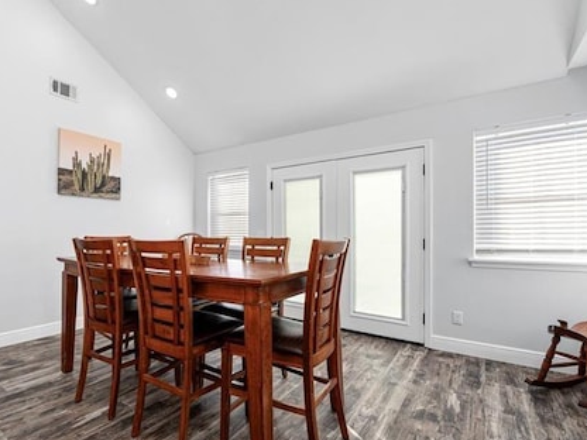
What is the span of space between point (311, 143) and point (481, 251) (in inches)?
81.8

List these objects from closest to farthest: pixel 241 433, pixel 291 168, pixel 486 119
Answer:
1. pixel 241 433
2. pixel 486 119
3. pixel 291 168

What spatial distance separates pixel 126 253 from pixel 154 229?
6.56 feet

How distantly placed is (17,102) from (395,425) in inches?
166

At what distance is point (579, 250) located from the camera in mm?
3051

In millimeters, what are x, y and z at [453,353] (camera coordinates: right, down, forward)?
(1415, 1224, 3364)

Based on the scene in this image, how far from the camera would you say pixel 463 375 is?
9.39 feet

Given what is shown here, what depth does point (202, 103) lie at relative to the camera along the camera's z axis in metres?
4.23

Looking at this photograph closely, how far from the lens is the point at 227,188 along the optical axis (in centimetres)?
496

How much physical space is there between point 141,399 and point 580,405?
2.68 metres

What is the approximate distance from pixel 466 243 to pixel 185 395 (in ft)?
9.14

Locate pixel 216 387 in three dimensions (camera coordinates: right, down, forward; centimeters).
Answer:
(-42, 89, 177)

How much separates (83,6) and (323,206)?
3.34m

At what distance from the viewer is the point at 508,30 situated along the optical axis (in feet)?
9.51

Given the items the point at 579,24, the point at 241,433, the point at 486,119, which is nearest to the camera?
the point at 241,433

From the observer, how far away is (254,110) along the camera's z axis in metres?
4.14

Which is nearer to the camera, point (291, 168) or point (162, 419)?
point (162, 419)

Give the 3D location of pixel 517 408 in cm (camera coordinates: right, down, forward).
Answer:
(138, 120, 239)

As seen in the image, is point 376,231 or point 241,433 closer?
point 241,433

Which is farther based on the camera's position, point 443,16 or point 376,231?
point 376,231

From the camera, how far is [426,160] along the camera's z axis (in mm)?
3541

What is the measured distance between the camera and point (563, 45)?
9.63 ft

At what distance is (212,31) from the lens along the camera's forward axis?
3.33 m
